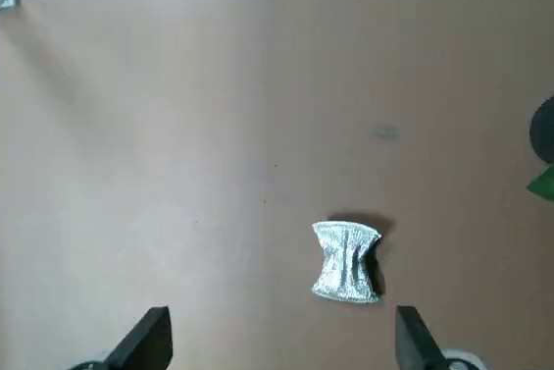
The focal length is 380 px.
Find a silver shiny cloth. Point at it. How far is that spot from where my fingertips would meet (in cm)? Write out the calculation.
Where the fingertips would meet: at (286, 310), depth ≈ 15.6 cm
Silver shiny cloth: at (346, 241), depth ≈ 52.3 cm
Ahead = object depth - fingertip depth = 52.3 - 15.6 = 36.7 cm
Right of the fingertips ≈ 6.3 cm
Down from the fingertips ≈ 3.4 cm
Distance = √(ahead² + right² + down²) = √(36.7² + 6.3² + 3.4²) = 37.4 cm
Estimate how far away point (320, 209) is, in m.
0.545
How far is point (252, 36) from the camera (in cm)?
53.5
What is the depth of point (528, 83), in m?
0.473
